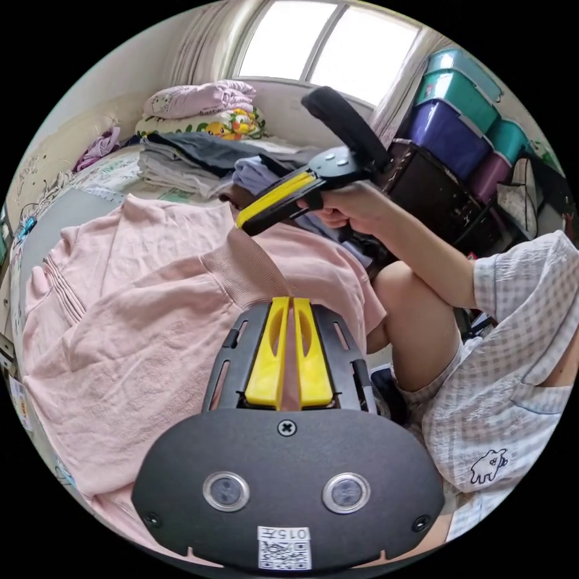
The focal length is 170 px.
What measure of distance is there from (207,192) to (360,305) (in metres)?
0.474

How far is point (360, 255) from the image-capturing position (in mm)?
351

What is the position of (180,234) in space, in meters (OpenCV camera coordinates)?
(-0.212, -0.115, 0.272)

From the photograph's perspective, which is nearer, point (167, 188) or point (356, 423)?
point (356, 423)

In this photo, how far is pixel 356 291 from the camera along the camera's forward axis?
0.295 m

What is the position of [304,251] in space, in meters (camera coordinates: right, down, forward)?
(0.027, -0.087, 0.331)

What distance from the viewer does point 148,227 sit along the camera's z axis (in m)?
0.261

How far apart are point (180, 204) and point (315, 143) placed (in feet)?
5.160

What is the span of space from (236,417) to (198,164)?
1.952ft

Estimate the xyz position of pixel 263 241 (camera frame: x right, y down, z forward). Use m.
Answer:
(-0.054, -0.105, 0.320)

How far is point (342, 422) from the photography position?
4.5cm

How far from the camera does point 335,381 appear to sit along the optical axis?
0.215 ft

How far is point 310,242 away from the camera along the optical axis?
1.122ft

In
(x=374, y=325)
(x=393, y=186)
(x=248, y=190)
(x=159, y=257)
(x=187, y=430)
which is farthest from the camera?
(x=393, y=186)

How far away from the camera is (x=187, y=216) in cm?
29.8

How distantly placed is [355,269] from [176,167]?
607 mm

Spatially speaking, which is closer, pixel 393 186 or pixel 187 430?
pixel 187 430

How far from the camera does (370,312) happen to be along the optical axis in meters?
0.315

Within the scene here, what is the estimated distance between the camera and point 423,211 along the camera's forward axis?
0.720 meters

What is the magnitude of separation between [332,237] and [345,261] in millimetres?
76

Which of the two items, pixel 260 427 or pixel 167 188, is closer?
pixel 260 427

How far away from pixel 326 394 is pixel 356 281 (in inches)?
10.91

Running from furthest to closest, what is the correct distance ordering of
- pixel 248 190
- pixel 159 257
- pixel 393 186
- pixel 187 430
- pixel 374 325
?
pixel 393 186, pixel 248 190, pixel 374 325, pixel 159 257, pixel 187 430
